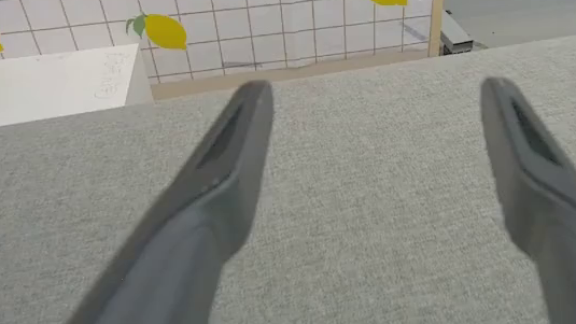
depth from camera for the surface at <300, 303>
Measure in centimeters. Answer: 19.5
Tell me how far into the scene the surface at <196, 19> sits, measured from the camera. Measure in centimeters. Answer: 73.1
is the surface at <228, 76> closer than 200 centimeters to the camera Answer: Yes.
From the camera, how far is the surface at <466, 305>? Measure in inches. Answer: 7.4
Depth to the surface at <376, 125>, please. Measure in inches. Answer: 10.4
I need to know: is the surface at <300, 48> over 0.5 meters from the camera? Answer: Yes.
